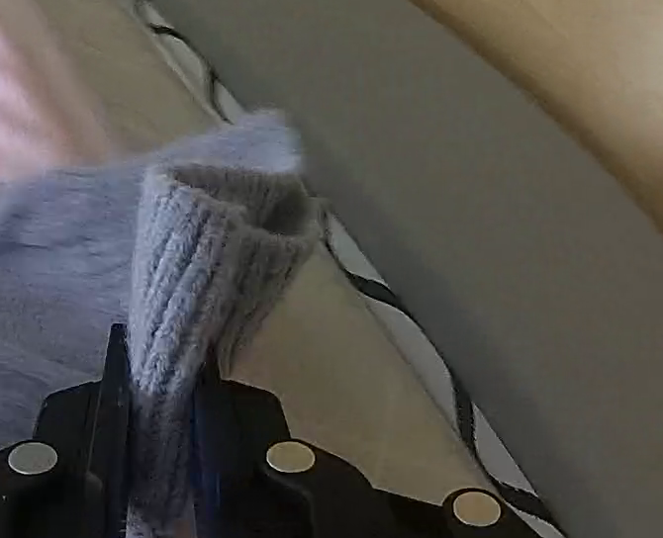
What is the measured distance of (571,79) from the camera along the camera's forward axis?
16.26 inches

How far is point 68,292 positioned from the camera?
130mm

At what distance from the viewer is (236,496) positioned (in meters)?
0.076

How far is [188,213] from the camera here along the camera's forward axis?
3.74 inches

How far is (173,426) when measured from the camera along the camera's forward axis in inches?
3.91

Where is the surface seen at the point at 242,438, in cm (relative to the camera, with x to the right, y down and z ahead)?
(-1.2, 2.5, 8.6)

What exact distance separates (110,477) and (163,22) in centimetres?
27.9

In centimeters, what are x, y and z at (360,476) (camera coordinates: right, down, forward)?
(0.5, 2.8, 8.0)

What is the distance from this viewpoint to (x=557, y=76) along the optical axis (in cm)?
42.0

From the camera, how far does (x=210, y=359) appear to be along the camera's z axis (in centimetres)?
10.3

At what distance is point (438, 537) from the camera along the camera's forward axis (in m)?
0.075

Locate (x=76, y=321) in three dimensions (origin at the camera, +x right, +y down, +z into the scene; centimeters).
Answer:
(-5.6, 1.3, 12.7)

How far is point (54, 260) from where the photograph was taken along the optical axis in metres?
0.132
